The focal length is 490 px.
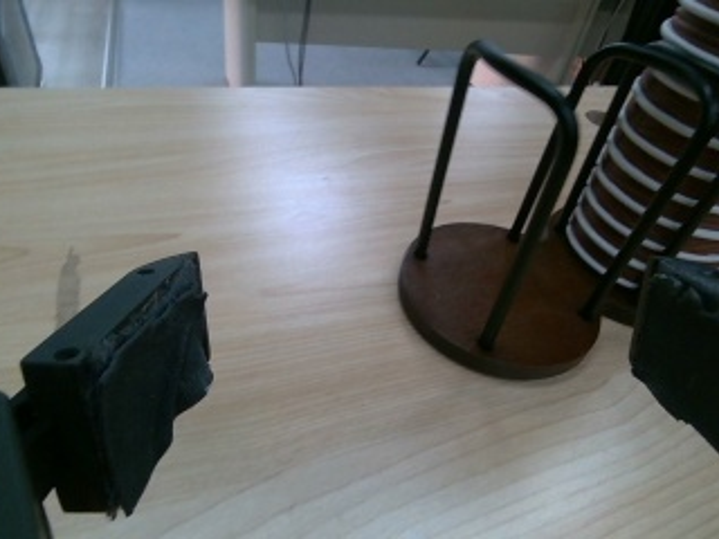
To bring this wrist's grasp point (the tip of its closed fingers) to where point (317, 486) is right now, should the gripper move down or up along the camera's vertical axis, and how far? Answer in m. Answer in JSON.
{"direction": "down", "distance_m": 0.073}

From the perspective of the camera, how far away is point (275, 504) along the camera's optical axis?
0.174 metres

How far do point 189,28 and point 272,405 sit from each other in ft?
8.670

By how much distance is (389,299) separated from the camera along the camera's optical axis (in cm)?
25.7

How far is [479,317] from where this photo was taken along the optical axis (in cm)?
23.8

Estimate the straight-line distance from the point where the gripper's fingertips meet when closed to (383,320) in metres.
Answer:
0.133

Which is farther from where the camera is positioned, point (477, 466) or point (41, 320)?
point (41, 320)

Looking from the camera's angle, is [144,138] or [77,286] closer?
[77,286]

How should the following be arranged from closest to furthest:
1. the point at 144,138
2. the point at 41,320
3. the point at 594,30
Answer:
the point at 41,320
the point at 144,138
the point at 594,30

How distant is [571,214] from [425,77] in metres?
2.249

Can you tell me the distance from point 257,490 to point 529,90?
167mm

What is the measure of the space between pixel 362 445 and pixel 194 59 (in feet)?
7.445

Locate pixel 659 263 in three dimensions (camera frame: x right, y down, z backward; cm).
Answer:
(5.6, -0.1, -8.9)

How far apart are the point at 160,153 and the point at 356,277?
0.168 m

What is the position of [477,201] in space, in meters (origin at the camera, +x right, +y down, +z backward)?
(0.083, -0.048, -0.341)

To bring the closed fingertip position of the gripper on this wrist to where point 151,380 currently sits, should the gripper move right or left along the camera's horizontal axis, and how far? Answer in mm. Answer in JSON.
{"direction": "left", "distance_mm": 45}

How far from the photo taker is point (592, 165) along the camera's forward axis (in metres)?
0.270

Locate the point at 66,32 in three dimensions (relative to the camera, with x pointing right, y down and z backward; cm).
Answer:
(-128.2, -103.7, -214.7)

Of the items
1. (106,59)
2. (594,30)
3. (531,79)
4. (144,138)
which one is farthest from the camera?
(106,59)

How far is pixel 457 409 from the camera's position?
0.696 ft

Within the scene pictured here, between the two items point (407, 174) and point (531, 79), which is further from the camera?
point (407, 174)

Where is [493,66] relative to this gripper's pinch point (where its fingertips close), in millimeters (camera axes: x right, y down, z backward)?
(35, -79, -56)

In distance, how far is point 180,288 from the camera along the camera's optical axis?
87 mm

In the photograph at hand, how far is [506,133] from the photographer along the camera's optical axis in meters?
0.429

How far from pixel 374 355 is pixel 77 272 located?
0.151 metres

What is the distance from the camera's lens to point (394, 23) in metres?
1.517

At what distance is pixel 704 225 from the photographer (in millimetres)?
227
